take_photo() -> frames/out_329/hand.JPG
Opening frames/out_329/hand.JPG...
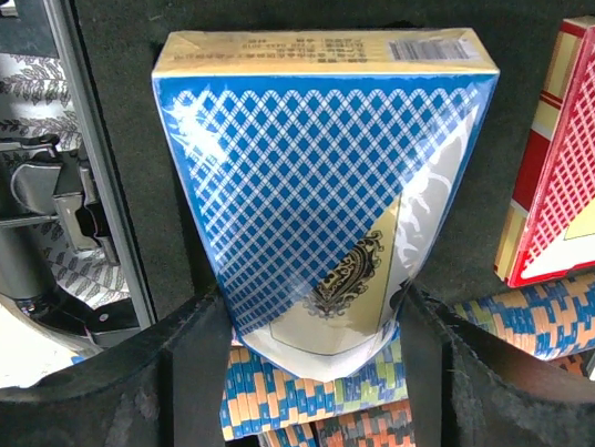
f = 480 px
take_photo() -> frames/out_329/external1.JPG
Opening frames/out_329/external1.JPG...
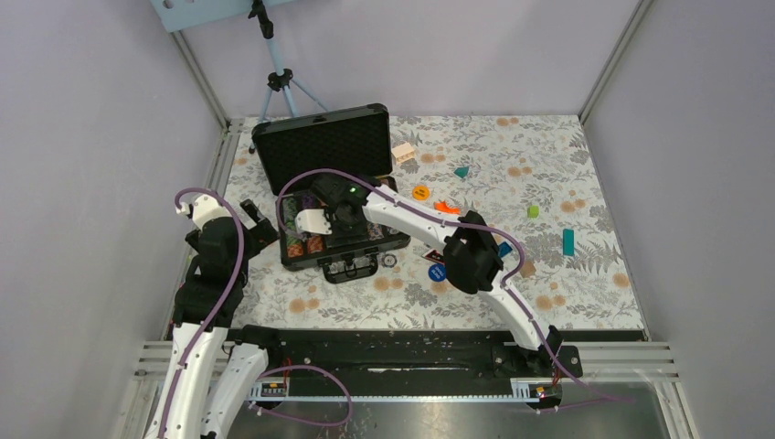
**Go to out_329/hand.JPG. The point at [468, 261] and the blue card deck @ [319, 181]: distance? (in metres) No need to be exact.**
Around 0.09 metres, point to point.

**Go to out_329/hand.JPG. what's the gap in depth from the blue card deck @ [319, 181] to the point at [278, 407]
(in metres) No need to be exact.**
0.06 metres behind.

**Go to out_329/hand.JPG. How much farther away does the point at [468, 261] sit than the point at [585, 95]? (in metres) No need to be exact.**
The gap is 0.04 metres.

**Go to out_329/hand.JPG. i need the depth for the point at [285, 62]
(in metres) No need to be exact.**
0.09 metres.

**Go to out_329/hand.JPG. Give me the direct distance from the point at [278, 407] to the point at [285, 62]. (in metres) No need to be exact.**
Looks like 0.12 metres.

